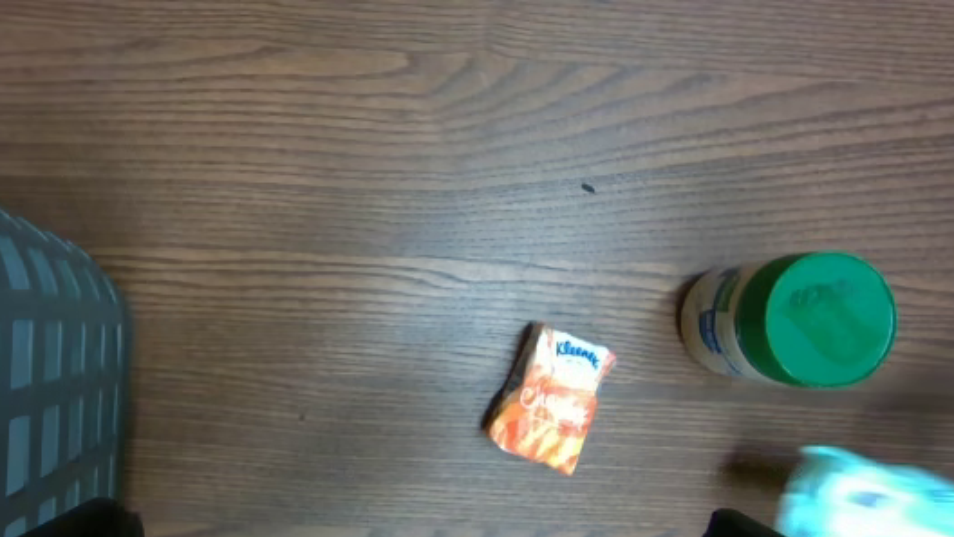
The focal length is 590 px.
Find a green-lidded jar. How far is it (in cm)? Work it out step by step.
Position in the image: (788, 317)
Opposite edges: (789, 255), (789, 384)
Apparent size = 384 - 255 = 129 px
Actual size ≈ 6.2 cm
Depth = focal length * actual size / apparent size = 590 * 6.2 / 129 = 28.4 cm
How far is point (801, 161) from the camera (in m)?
0.362
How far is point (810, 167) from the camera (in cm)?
36.2
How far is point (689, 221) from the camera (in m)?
0.359
